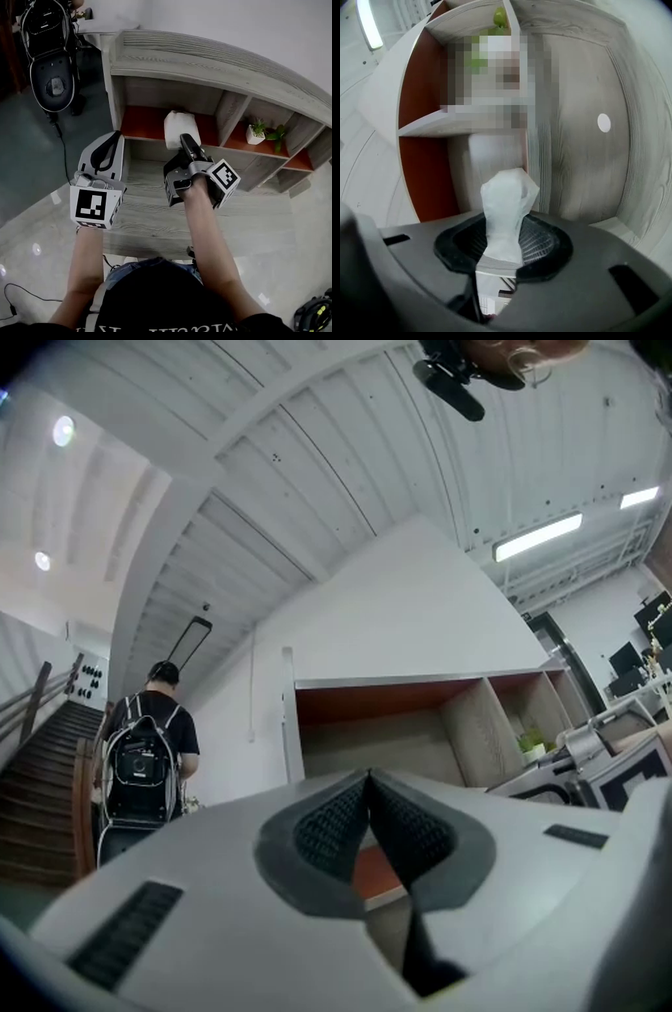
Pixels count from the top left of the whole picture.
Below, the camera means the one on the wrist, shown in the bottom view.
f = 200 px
Find the depth of the spot at (406, 710).
13.9 inches.
Is the spot at (182, 628) farther from the camera than the spot at (430, 498)? Write 1 for yes and 0 for no.
1
Could you check which is nearer to the camera, the spot at (537, 629) or the spot at (236, 540)?
The spot at (236, 540).
How far does the camera sit from the spot at (464, 609)?
33.0 inches.
I'd like the distance from the camera to the spot at (469, 777).
11.7 inches.
